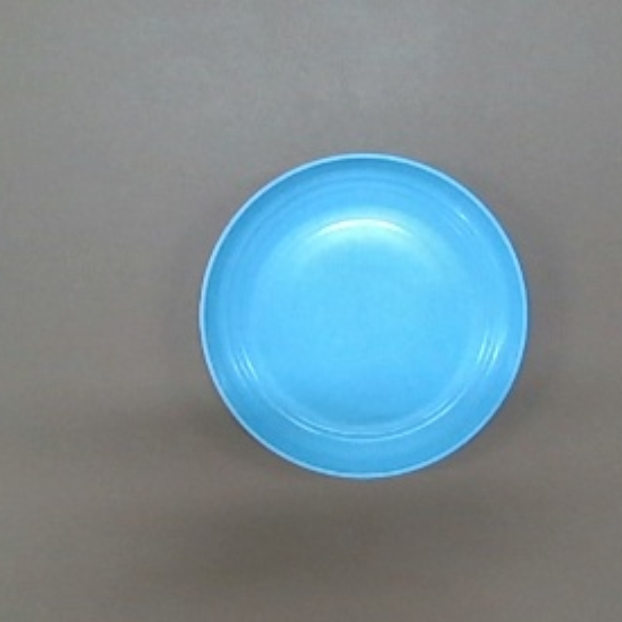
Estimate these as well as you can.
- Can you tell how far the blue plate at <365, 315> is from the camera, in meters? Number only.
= 0.547
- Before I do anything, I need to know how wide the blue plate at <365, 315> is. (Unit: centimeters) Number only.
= 19.7
